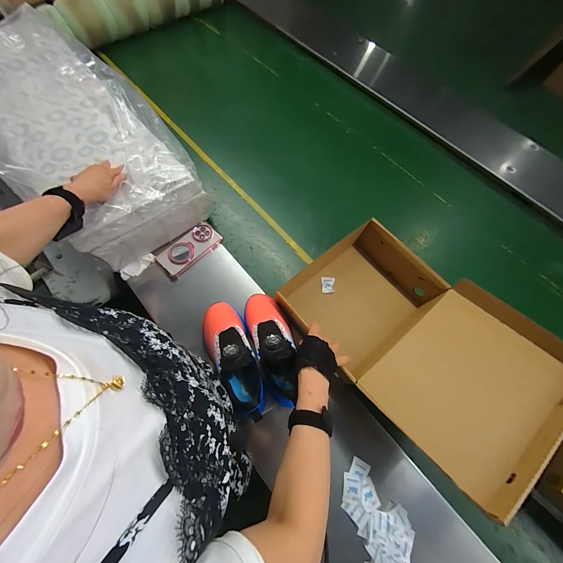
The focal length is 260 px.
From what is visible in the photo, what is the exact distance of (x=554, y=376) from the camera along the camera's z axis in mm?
448

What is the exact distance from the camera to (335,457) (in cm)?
50.6

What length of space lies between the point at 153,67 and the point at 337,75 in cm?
73.4

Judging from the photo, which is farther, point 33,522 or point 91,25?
point 91,25

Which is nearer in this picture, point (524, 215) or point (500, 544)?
point (500, 544)

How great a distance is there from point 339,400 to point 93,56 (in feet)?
3.662

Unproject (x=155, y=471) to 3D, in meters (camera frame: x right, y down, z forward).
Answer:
(-0.091, 0.137, 0.186)

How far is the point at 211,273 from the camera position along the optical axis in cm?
64.2

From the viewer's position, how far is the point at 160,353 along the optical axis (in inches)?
11.02

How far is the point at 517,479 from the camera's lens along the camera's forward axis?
375 millimetres

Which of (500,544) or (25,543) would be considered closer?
(25,543)

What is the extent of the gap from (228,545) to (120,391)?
0.508 feet

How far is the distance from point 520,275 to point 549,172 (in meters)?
0.410

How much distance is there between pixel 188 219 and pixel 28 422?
1.884 feet

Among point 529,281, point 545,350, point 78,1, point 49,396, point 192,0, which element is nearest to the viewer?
point 49,396

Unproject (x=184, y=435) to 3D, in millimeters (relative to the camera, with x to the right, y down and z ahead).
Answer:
(-84, 134, 224)

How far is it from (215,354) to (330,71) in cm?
110.8

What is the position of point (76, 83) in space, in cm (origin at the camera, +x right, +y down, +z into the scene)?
(-54.9, -53.1, 69.2)

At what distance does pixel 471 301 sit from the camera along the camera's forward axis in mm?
538

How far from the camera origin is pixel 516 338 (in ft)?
1.623

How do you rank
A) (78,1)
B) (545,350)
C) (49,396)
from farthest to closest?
(78,1), (545,350), (49,396)

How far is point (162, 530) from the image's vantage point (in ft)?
0.539

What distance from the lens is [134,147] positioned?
2.003 ft
